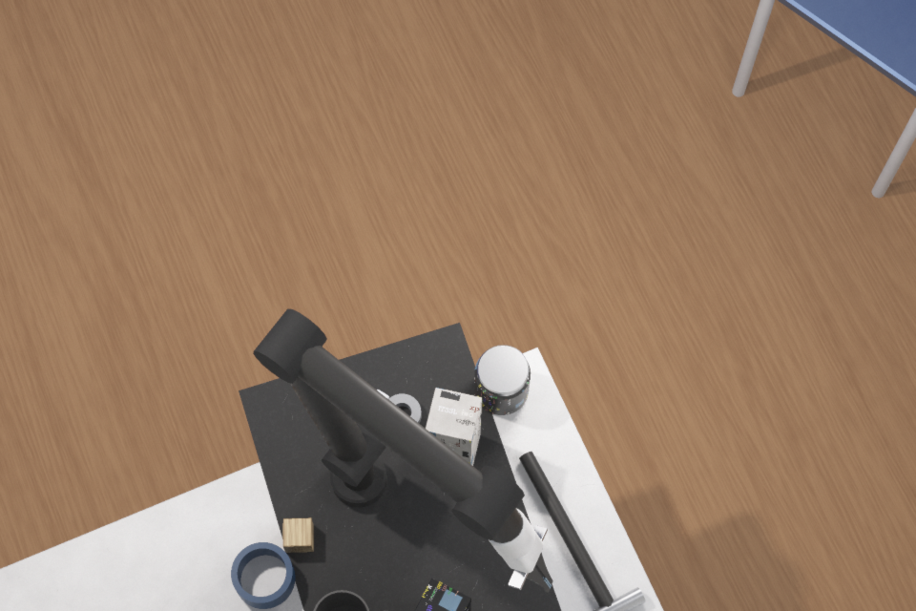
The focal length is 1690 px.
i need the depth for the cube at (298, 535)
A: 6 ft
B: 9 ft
B
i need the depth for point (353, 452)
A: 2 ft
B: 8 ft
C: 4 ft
B
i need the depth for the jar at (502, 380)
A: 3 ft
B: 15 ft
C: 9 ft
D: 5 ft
C
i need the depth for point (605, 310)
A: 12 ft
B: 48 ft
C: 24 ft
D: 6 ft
A
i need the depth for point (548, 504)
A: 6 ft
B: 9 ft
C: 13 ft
B
